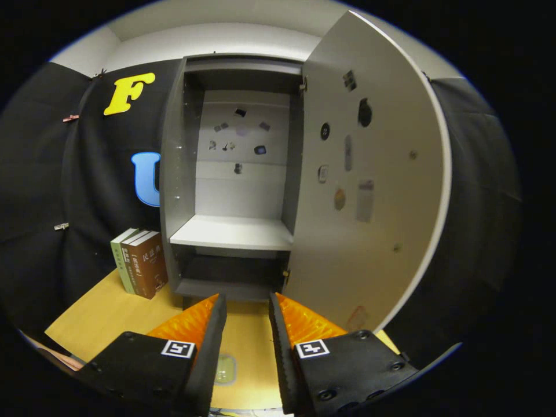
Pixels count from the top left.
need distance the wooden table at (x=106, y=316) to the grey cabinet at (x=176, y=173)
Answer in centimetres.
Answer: Somewhere around 61.6 centimetres.
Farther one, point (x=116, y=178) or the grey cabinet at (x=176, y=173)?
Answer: It would be point (x=116, y=178).
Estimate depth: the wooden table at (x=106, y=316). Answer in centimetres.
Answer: Approximately 32.6 centimetres.
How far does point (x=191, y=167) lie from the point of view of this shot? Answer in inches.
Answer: About 23.8 inches from the camera.
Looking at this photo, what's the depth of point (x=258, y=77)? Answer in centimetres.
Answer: Looks like 46.8 centimetres.
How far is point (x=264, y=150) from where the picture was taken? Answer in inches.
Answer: About 27.4 inches.
